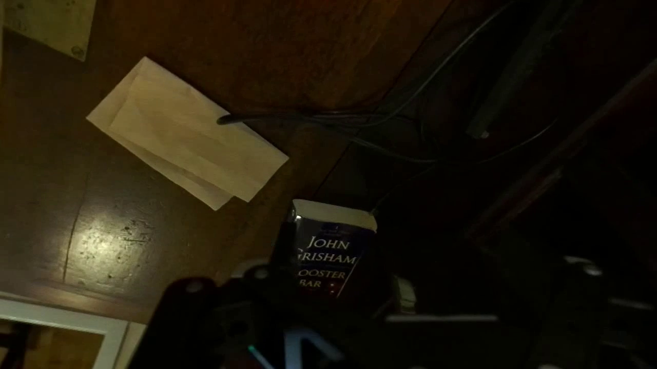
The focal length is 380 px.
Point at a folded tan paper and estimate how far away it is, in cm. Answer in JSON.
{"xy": [190, 128], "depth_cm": 39.6}
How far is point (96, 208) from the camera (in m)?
0.47
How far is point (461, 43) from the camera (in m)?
0.33
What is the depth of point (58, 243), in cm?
50.2
